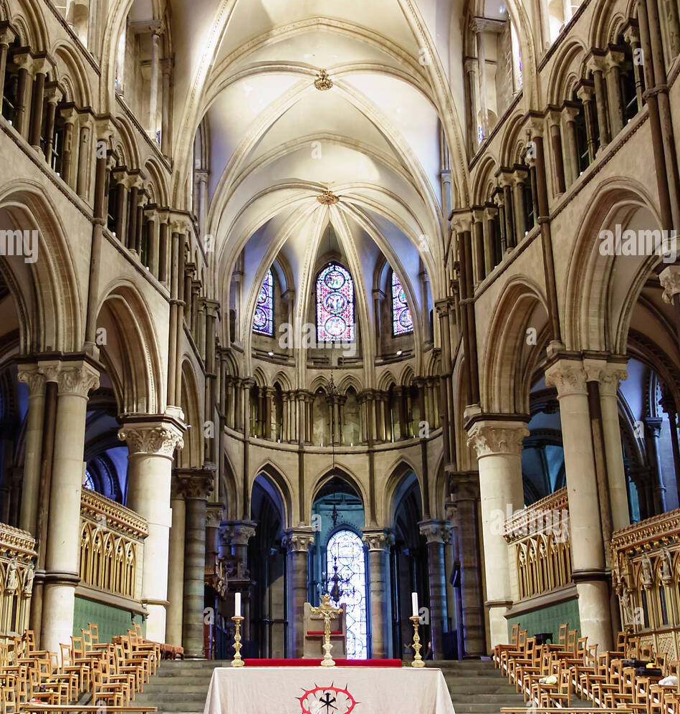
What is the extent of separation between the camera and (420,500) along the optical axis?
1511 inches

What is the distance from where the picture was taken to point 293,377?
36.8 metres

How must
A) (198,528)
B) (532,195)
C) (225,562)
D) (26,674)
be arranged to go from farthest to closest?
(225,562) > (198,528) > (532,195) > (26,674)

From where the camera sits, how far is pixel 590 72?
18571mm

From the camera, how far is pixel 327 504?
4098 centimetres

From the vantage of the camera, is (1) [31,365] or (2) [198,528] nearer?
(1) [31,365]

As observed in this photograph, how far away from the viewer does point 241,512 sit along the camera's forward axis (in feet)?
109

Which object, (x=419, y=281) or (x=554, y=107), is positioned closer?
(x=554, y=107)

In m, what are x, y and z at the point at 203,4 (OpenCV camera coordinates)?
(-3.37, -8.65, 24.75)

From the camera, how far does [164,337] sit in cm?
2320

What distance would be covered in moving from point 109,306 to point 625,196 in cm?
1096

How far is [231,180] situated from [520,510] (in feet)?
44.9

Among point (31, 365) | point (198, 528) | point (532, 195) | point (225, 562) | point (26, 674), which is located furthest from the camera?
point (225, 562)

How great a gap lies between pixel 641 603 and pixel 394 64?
54.8ft

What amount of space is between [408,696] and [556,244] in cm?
1095

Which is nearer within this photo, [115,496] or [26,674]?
[26,674]

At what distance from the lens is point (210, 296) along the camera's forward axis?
3042 cm

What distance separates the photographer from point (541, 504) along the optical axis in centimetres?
2053

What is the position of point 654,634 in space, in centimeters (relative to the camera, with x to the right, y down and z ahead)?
(492, 435, 1578)

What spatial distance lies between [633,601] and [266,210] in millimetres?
21502

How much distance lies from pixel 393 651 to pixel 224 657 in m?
7.02

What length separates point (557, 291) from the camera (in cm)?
1923

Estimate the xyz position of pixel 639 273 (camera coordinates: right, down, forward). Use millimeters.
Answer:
(5555, -1547, 18809)
